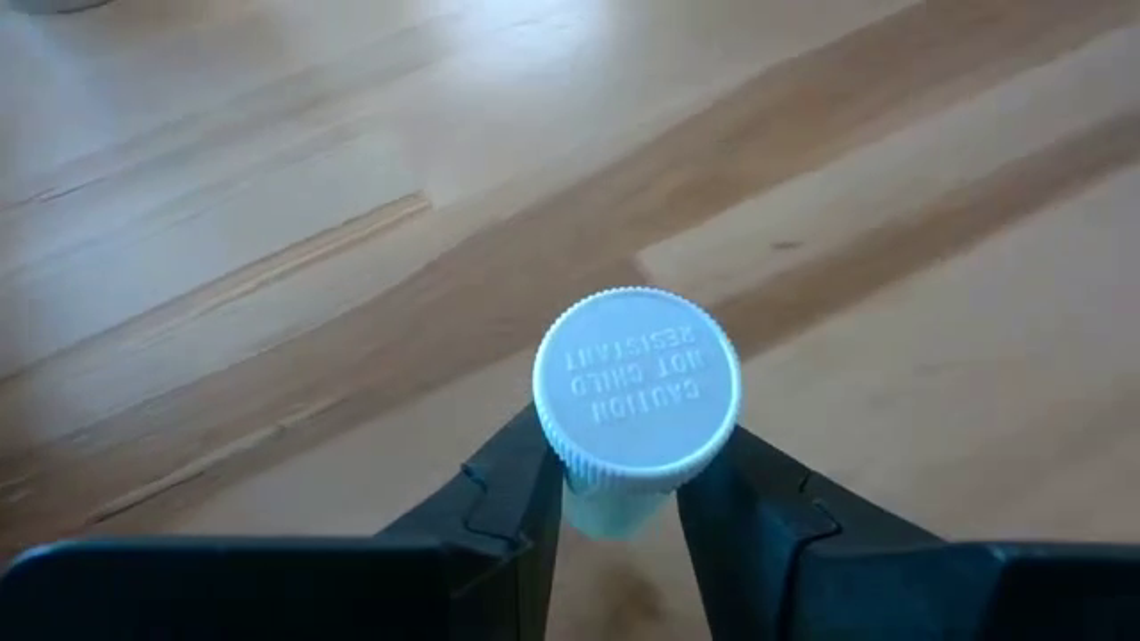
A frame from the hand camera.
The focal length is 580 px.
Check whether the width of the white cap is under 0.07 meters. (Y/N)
Y
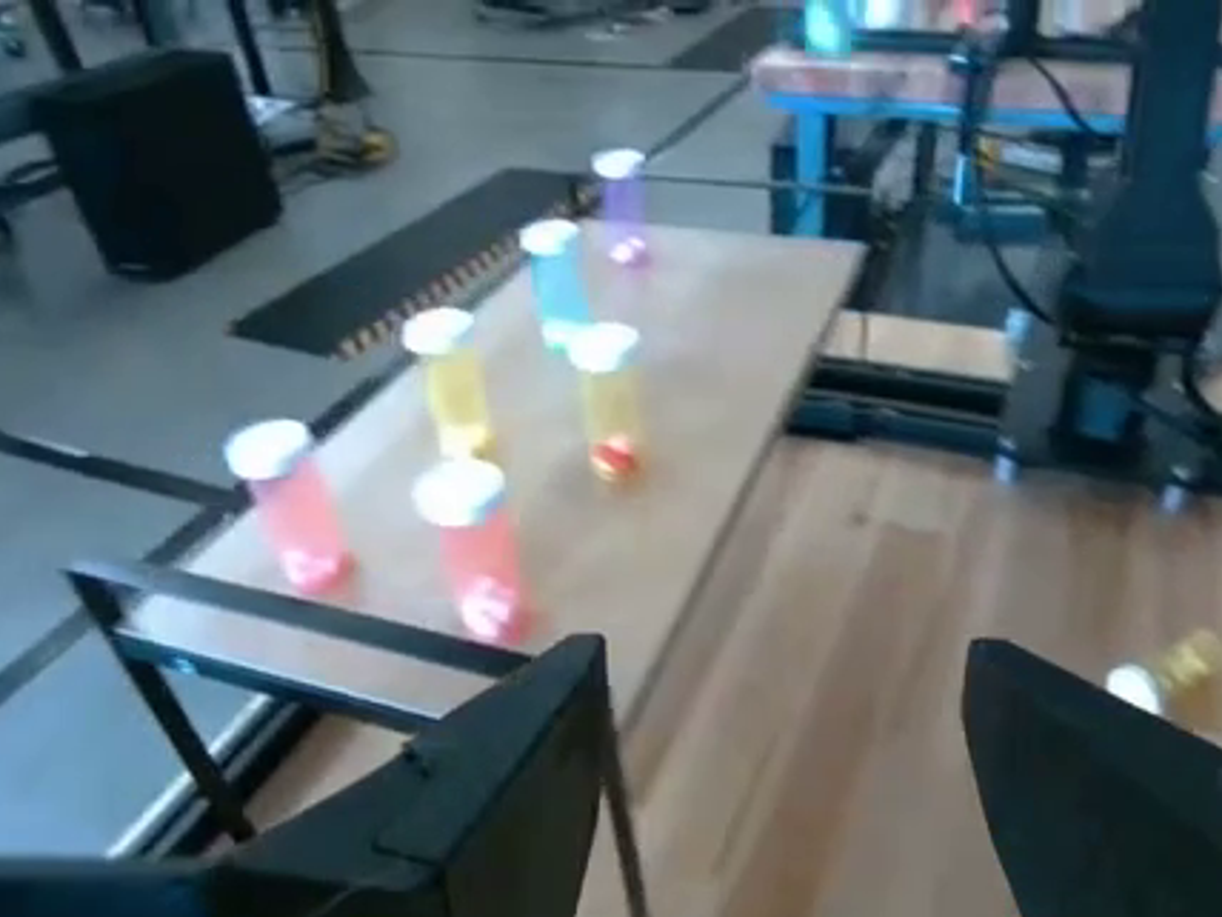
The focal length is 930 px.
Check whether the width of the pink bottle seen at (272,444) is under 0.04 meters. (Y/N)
Y
